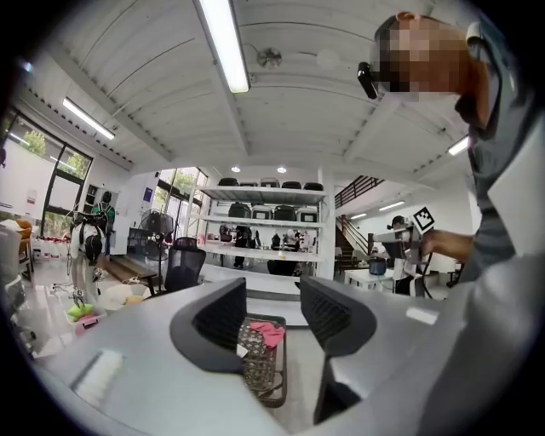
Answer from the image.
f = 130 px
the cloth at pixel 269,331 camera range:
1.9 ft
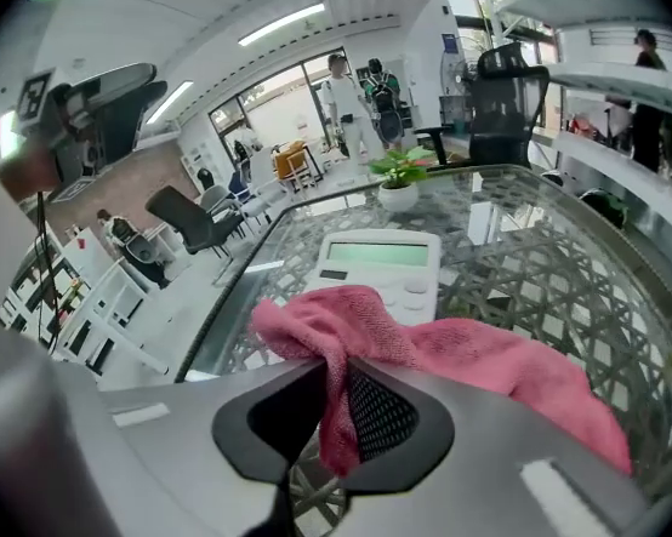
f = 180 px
the calculator at pixel 381,268 camera range:
0.5 ft
